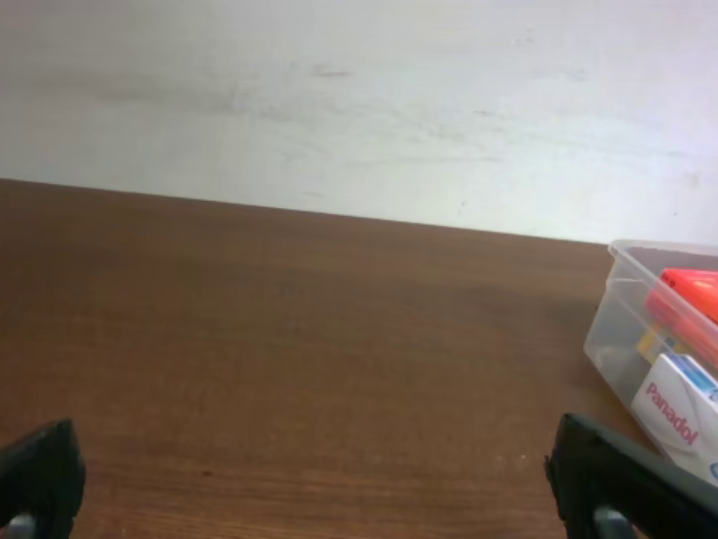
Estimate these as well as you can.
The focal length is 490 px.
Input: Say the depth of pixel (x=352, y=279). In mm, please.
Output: 497 millimetres
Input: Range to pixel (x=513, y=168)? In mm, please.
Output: 617 millimetres
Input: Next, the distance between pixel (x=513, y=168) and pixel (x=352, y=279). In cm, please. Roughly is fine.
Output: 27 centimetres
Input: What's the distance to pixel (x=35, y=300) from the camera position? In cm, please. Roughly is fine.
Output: 40 centimetres
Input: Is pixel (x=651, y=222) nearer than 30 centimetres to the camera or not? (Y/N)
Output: N
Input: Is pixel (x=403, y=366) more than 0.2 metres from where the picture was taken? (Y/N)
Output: Y
